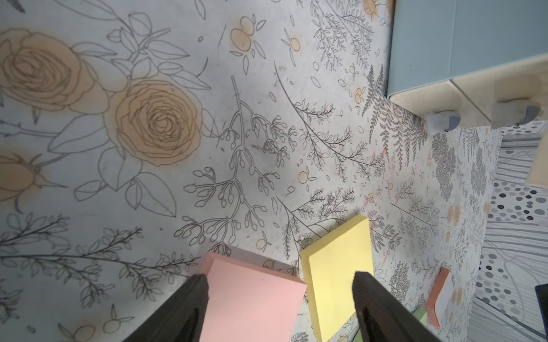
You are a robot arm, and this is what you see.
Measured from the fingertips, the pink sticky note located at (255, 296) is 1.6 inches away.
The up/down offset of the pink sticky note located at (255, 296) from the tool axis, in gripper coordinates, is 1.4 inches down.
